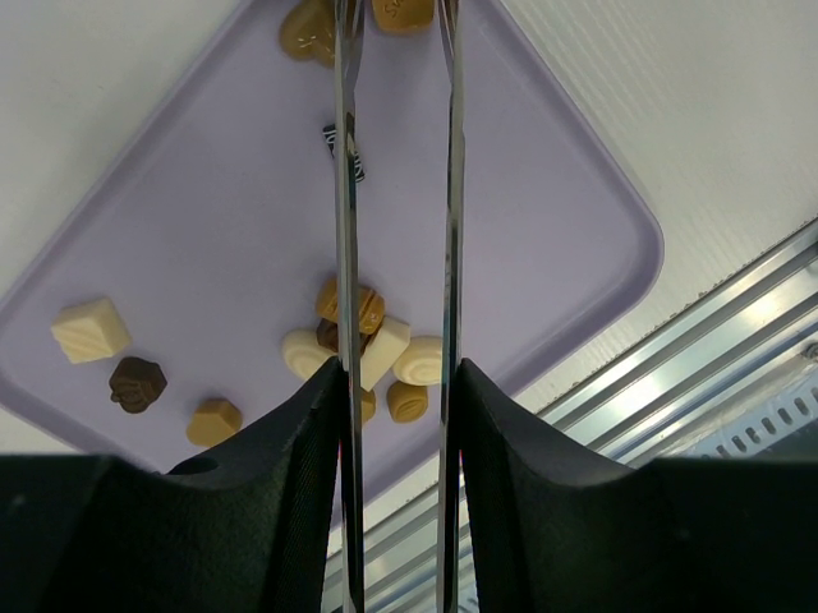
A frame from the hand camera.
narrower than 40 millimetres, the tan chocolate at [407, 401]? yes
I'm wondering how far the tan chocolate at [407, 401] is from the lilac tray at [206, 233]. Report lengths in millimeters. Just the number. 132
